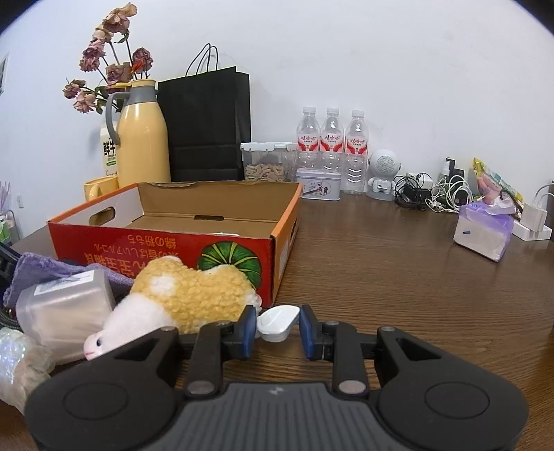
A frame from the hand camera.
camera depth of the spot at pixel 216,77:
51.7 centimetres.
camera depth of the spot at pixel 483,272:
28.4 centimetres.
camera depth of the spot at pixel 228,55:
57.9 centimetres.
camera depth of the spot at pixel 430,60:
47.6 centimetres.
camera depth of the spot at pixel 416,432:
3.7 centimetres.
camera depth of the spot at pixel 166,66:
61.0 centimetres.
